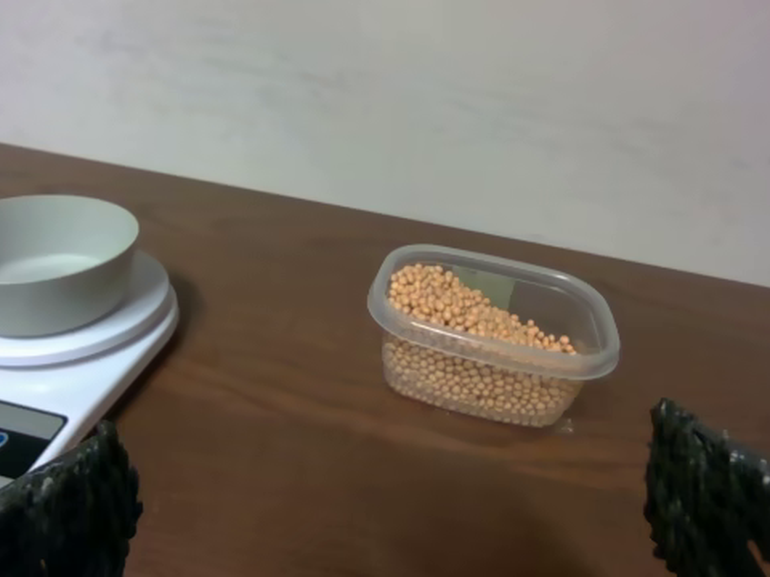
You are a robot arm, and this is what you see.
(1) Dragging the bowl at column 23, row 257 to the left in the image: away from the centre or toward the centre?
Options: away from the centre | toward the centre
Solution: away from the centre
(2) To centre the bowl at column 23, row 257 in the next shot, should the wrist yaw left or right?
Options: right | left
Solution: left
